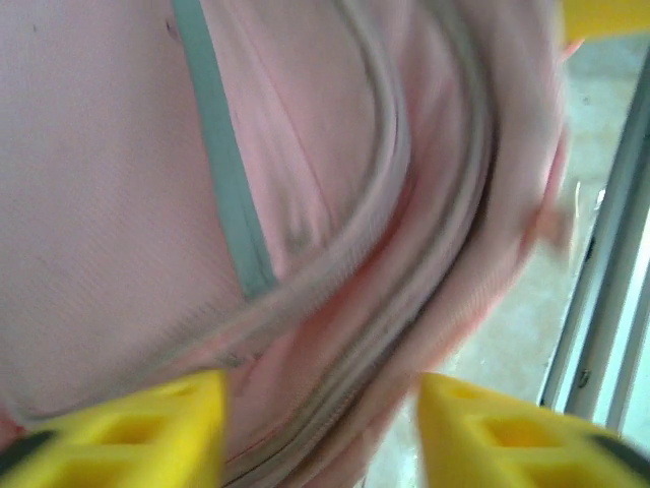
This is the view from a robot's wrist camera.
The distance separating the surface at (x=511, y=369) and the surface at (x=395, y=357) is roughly 7 inches.
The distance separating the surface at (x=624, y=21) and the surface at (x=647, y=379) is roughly 9 inches.
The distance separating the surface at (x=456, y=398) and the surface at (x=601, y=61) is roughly 13 inches.
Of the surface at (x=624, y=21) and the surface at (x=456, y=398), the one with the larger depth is the surface at (x=624, y=21).
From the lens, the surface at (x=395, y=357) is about 4 inches away.
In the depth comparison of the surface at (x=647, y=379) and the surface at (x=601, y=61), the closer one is the surface at (x=647, y=379).
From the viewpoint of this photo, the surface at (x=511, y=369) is 9 inches away.
